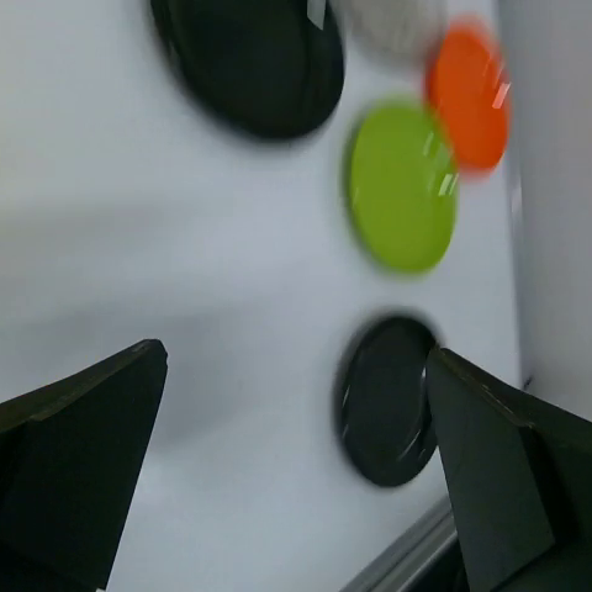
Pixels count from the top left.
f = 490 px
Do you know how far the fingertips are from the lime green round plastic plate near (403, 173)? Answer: The lime green round plastic plate near (403, 173) is 351 mm away.
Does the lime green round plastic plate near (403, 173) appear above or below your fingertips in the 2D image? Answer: In the 2D image, the lime green round plastic plate near (403, 173) is above the fingertips.
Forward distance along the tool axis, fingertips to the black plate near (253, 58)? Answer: Approx. 255 mm.
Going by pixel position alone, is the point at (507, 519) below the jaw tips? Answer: Yes.
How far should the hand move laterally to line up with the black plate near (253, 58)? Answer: That's 36 mm left.
